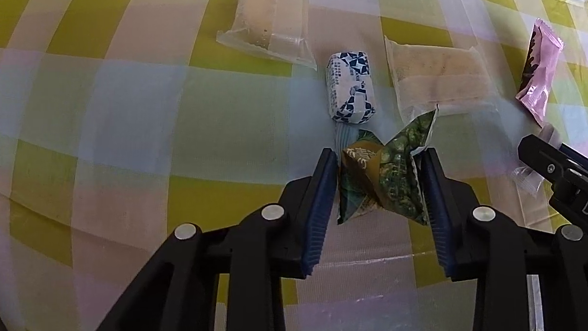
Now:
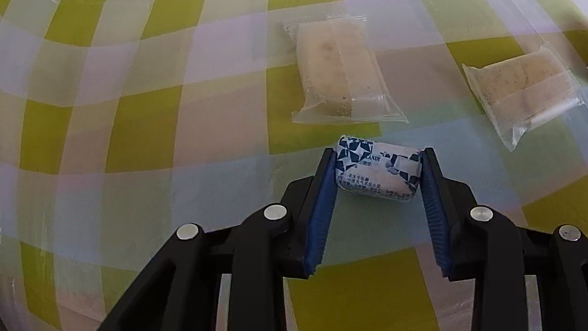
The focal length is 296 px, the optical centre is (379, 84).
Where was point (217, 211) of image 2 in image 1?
[128, 106]
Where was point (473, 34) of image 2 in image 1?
[410, 17]
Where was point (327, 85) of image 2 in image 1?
[255, 16]
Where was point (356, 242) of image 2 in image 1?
[238, 165]
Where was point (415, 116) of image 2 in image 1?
[327, 69]
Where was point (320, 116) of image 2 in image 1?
[241, 41]
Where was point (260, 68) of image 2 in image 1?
out of view
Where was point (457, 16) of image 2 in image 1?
out of view
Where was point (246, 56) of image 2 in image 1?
out of view
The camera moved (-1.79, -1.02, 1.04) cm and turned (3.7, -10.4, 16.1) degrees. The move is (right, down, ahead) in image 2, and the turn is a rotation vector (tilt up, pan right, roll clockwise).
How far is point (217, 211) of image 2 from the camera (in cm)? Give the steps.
In image 1: (128, 106)
Lens distortion: too large to triangulate
Depth by eye ≈ 11.4 cm
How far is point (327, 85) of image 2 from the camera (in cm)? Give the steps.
In image 1: (255, 16)
Lens distortion: too large to triangulate
Depth by eye ≈ 13.6 cm
